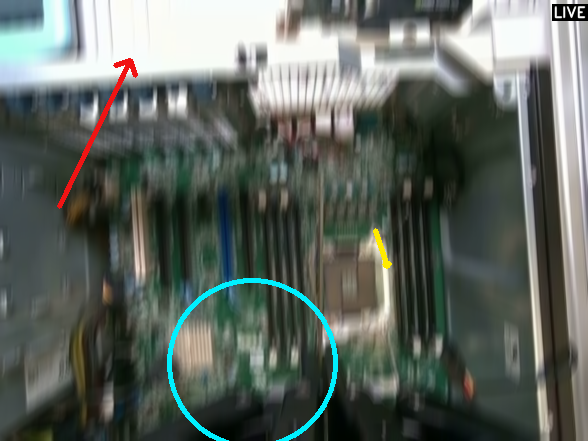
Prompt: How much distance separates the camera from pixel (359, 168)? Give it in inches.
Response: About 14.0 inches from the camera.

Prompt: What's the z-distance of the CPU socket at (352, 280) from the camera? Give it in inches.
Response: Looks like 13.9 inches.

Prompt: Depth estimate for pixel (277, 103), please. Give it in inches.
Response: Approximately 11.9 inches.

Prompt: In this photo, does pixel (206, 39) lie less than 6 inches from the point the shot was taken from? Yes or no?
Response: No

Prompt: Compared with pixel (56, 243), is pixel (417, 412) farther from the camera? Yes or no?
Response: No

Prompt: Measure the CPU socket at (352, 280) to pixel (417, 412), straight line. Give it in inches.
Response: It comes to 10.5 inches.

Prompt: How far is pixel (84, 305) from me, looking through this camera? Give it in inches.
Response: It's roughly 12.5 inches from the lens.

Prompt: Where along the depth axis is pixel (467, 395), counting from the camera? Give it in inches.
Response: Around 8.5 inches.

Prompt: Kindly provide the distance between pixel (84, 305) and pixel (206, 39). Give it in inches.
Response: I get 11.3 inches.

